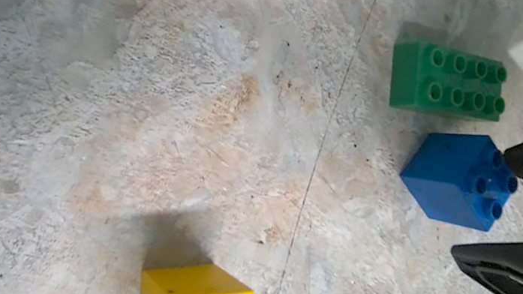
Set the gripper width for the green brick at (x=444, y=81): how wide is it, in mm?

31 mm

